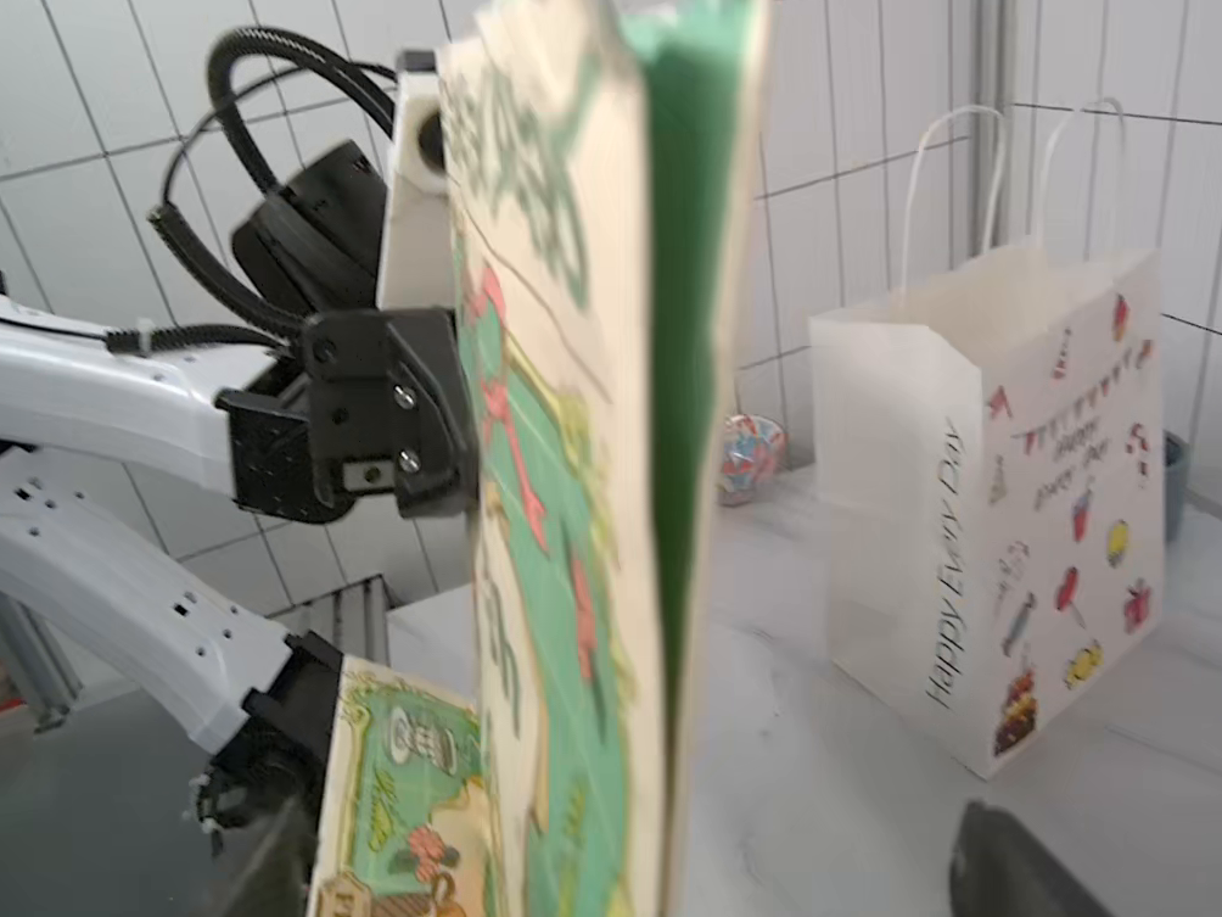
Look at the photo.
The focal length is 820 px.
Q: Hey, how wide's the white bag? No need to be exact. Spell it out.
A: Twenty-four centimetres.
